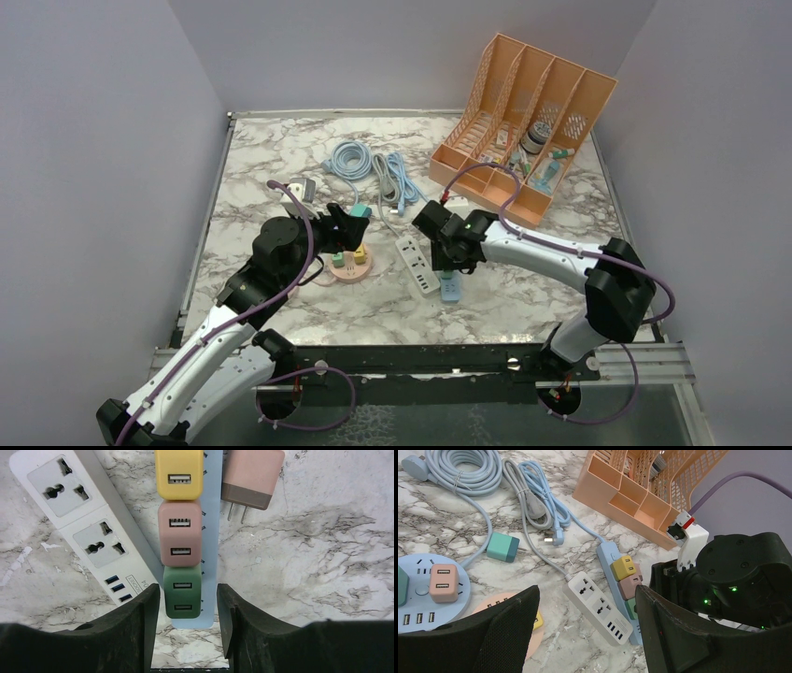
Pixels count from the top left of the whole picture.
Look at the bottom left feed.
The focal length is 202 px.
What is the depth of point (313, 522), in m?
0.196
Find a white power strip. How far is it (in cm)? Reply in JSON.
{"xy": [83, 520], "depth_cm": 15.7}
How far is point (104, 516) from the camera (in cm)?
15.6
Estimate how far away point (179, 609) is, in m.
0.144
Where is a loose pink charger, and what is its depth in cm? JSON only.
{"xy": [251, 478], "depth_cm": 15.2}
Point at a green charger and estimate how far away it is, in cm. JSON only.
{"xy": [182, 596], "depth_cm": 13.9}
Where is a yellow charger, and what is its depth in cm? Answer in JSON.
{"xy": [178, 472], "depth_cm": 10.7}
